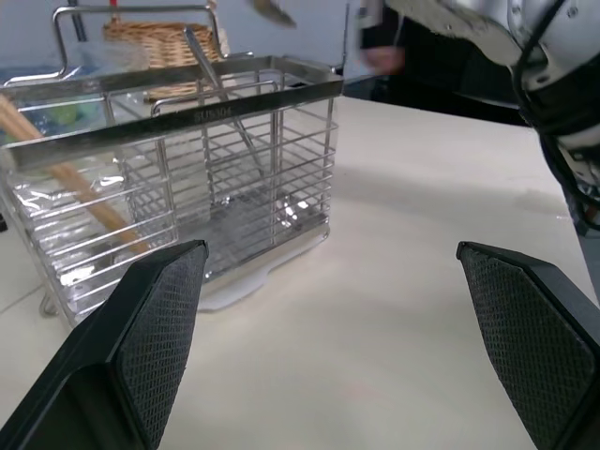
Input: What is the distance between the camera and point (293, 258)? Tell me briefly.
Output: Estimated at 31.6 cm.
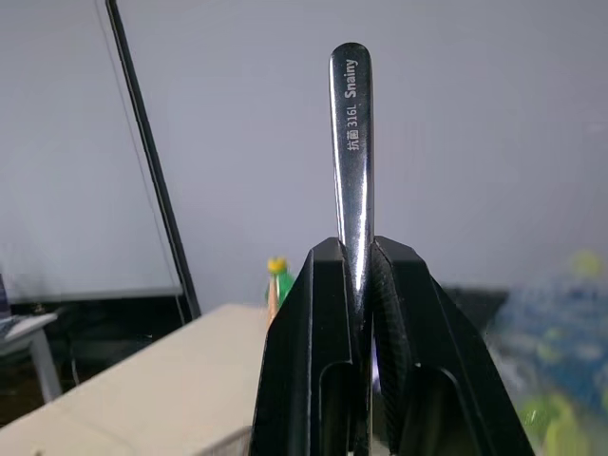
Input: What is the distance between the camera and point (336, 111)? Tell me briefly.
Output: Estimated at 10.4 cm.
